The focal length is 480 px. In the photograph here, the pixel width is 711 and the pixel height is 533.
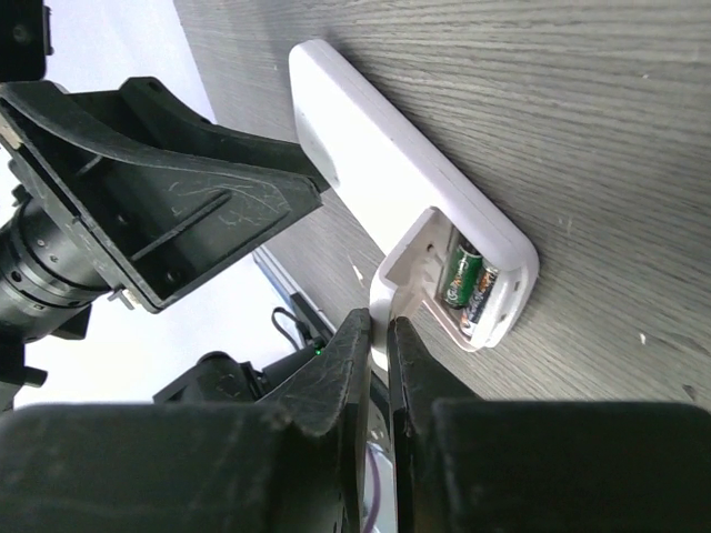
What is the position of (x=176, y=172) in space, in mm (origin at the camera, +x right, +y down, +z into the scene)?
(-70, -37, 193)

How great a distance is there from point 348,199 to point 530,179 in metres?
0.094

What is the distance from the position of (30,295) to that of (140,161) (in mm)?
116

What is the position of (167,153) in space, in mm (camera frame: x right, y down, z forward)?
(-72, -43, 190)

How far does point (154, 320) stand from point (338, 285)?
42.4 cm

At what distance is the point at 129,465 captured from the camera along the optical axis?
3.2 centimetres

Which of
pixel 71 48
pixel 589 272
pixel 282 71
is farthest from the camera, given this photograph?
pixel 71 48

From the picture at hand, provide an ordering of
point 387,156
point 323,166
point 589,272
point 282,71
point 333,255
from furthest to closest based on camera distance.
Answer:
point 333,255 → point 282,71 → point 323,166 → point 387,156 → point 589,272

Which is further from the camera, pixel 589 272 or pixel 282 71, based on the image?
pixel 282 71

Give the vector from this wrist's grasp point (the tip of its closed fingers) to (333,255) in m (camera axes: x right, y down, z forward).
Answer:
(-0.022, -0.025, 0.180)

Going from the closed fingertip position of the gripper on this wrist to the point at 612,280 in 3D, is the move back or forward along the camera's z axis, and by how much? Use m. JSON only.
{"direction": "back", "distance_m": 0.037}

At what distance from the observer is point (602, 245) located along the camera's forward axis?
11.0cm

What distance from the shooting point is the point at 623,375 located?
12.2cm

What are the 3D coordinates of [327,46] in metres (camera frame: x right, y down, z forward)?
(-0.011, -0.087, 0.189)

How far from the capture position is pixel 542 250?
0.430 feet

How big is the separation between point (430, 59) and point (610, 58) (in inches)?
2.48

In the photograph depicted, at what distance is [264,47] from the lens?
27.8 cm

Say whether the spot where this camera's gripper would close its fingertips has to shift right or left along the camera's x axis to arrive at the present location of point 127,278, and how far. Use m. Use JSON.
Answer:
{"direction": "left", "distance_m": 0.100}

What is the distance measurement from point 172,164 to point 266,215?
39 mm

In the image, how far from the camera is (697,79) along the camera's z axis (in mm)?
77

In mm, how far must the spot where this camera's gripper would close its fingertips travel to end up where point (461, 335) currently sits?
30

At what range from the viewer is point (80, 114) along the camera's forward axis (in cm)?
19.3

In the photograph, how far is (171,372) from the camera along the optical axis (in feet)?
2.344

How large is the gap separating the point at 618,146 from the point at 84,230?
0.192 meters

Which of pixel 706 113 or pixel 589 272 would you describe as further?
pixel 589 272

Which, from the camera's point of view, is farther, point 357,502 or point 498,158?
point 498,158

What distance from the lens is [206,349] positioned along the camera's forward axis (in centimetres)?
72.5
